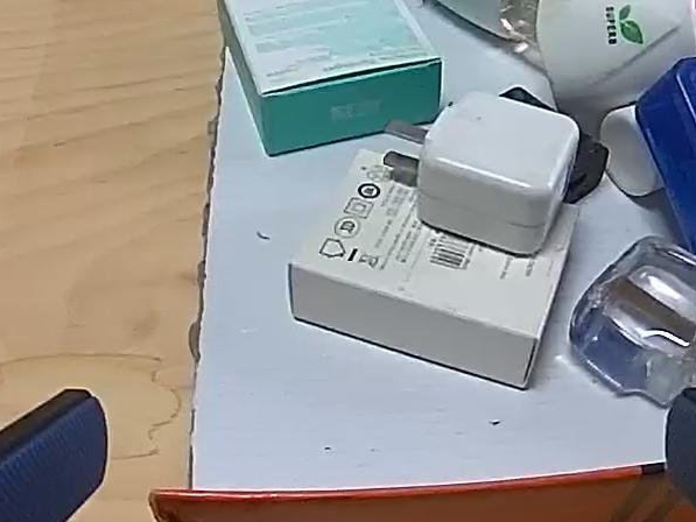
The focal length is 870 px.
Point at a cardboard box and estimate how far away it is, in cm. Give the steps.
Location: (331, 57)
Edges: (233, 62), (418, 24)
Span in the image = sqrt((418 - 233)^2 + (62 - 24)^2) = 189 px
Physical span: about 7.2 cm
Depth = focal length * physical span / span in the image = 870 * 7.2 / 189 = 33.1 cm
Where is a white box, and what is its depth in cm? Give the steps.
Location: (382, 279)
Edges: (318, 226), (552, 302)
Span in the image = sqrt((552 - 318)^2 + (302 - 226)^2) = 246 px
Physical span: about 7.3 cm
Depth = focal length * physical span / span in the image = 870 * 7.3 / 246 = 25.8 cm
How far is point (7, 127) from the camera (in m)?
0.336
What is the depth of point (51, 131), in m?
0.335
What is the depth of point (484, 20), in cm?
36.4
